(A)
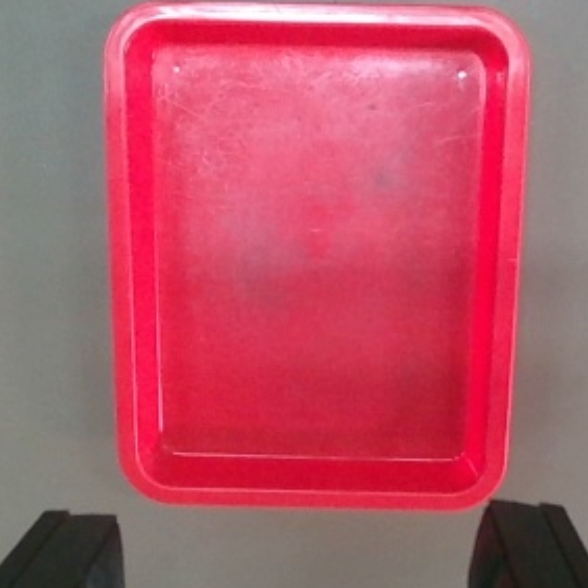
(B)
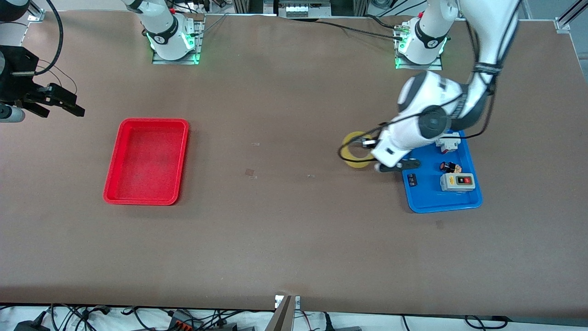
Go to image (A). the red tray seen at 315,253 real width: 0.266 metres
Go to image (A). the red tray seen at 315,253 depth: 0.551 metres
